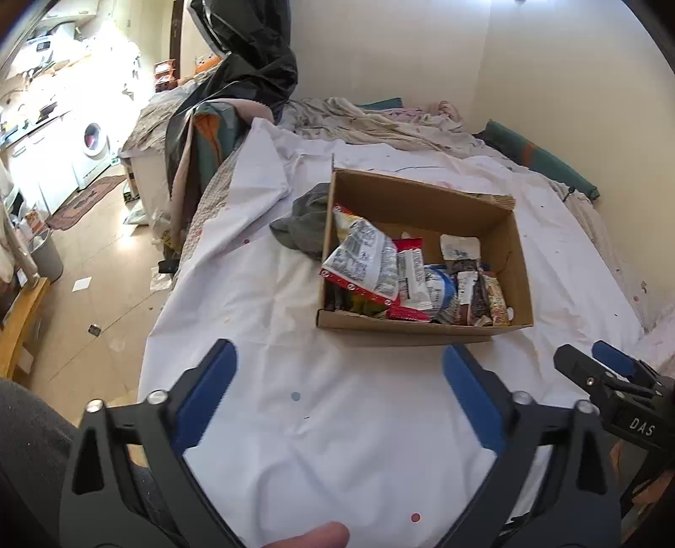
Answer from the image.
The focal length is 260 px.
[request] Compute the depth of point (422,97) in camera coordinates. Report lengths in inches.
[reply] Maybe 57.5 inches.
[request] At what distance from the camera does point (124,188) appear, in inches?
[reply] Roughly 50.5 inches.
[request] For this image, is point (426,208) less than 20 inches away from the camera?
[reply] Yes.
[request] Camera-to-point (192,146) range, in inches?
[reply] 18.1 inches or so.
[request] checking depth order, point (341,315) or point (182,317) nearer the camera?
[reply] Point (341,315) is in front.
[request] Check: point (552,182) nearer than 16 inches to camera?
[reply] No.
